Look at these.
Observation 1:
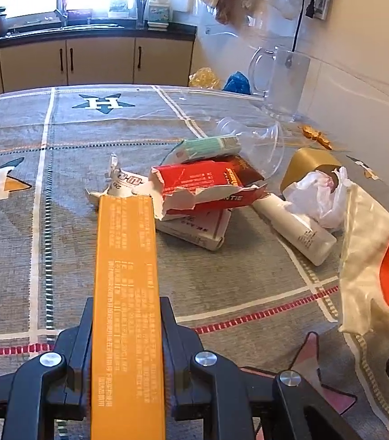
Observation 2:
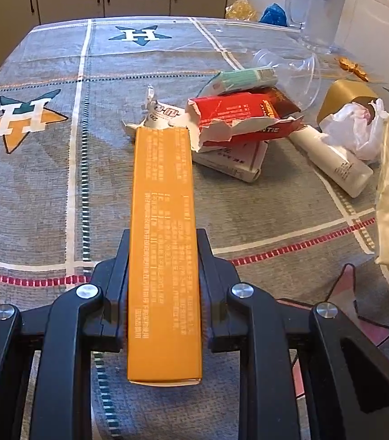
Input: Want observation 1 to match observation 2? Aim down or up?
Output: Down.
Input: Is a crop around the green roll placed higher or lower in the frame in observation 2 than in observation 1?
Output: Higher.
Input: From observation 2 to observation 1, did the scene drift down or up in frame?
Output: Down.
